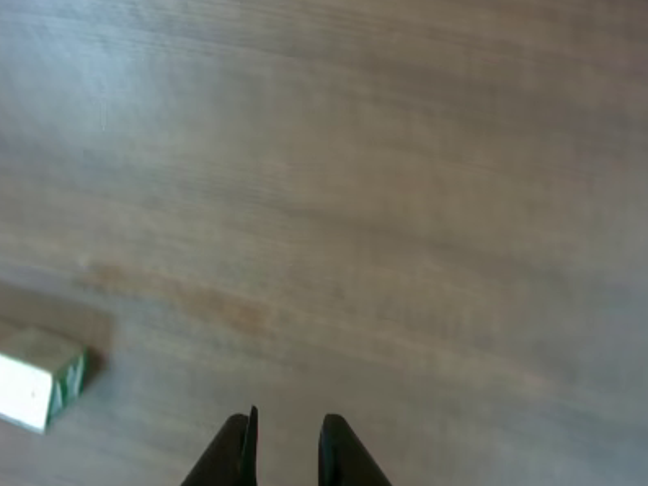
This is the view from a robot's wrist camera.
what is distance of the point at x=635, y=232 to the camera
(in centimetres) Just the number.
20.6

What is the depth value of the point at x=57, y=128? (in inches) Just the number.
8.5

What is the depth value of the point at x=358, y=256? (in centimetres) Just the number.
21.8

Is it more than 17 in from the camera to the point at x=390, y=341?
no

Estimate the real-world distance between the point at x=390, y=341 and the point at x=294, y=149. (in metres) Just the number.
0.090

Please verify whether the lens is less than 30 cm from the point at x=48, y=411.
yes

